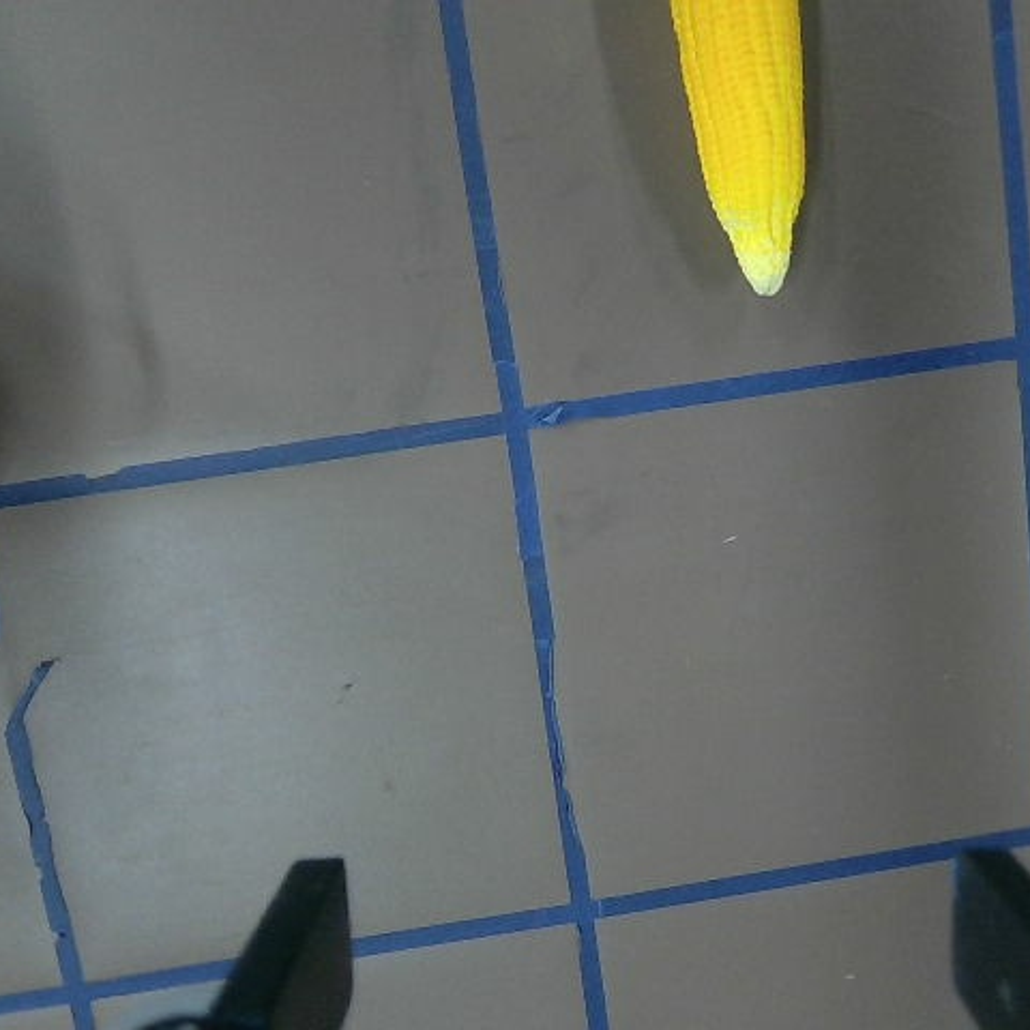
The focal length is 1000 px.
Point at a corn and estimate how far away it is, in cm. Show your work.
Location: (741, 43)
Edges: (698, 149), (803, 142)
Size in pixels = sqrt((803 - 698)^2 + (149 - 142)^2) = 105 px
Physical size ≈ 4.2 cm
Distance = focal length * physical size / size in pixels = 1000 * 4.2 / 105 = 40.0 cm
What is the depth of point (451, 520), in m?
0.455
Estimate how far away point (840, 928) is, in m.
0.502
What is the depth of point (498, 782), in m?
0.477
